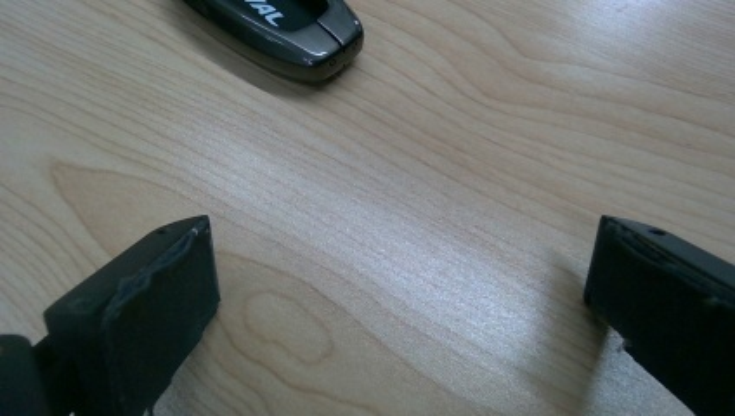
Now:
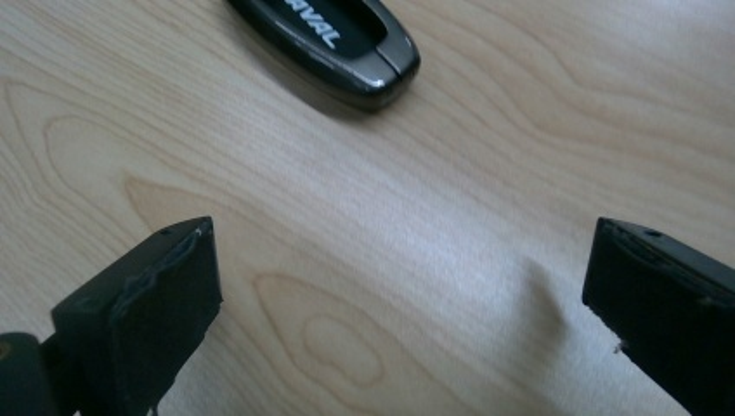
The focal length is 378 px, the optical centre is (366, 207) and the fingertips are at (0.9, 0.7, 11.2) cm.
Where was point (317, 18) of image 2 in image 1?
[261, 1]
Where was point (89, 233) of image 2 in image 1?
[4, 221]
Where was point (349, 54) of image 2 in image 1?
[290, 28]
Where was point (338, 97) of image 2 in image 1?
[282, 74]
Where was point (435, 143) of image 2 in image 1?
[384, 114]
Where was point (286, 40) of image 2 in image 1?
[229, 18]
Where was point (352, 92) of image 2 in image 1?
[295, 64]
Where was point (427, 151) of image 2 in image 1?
[376, 122]
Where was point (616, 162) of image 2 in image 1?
[565, 124]
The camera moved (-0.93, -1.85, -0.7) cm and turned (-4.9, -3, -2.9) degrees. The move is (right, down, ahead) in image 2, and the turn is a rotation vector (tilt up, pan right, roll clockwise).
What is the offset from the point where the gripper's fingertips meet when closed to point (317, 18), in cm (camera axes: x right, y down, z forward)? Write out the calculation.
In image 1: (261, 1)
Lens distortion: small
Without the rotation = (261, 1) rotated by (4.9, 3, 2.9) degrees = (289, -45)
Shift in y = -45 - 18 = -63 px
Pixels from centre = -45 - 207 = -252 px
Depth = (focal length * move down - pixels from centre * move ahead) / shift = (378 * (-1.85) - (-252) * (-0.7)) / (-63) = (-699.3 - 176.4) / (-63) = -875.7 / (-63) = 13.9 cm
Right of the camera = (x - centre x) * depth / focal length = (317 - 366) * 13.9 / 378 = -1.8 cm
Down from the camera = (y - centre y) * depth / focal length = (18 - 207) * 13.9 / 378 = -7.0 cm
From the fingertips = (right, down, depth) - fingertips = (-1.8, -7.0, 13.9) - (0.9, 0.7, 11.2) = (-2.7, -7.7, 2.7) cm
Would the fingertips close on that exact spot? no
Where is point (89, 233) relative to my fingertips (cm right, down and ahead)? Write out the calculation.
In image 1: (4, 221)
Lens distortion: small
Without the rotation = (4, 221) rotated by (4.9, 3, 2.9) degrees = (40, 172)
Shift in y = 172 - 233 = -61 px
Pixels from centre = 172 - 207 = -35 px
Depth = (focal length * move down - pixels from centre * move ahead) / shift = (378 * (-1.85) - (-35) * (-0.7)) / (-61) = (-699.3 - 24.5) / (-61) = -723.8 / (-61) = 11.9 cm
Right of the camera = (x - centre x) * depth / focal length = (89 - 366) * 11.9 / 378 = -8.7 cm
Down from the camera = (y - centre y) * depth / focal length = (233 - 207) * 11.9 / 378 = 0.8 cm
From the fingertips = (right, down, depth) - fingertips = (-8.7, 0.8, 11.9) - (0.9, 0.7, 11.2) = (-9.6, 0.1, 0.7) cm
Would the fingertips close on that exact spot? no
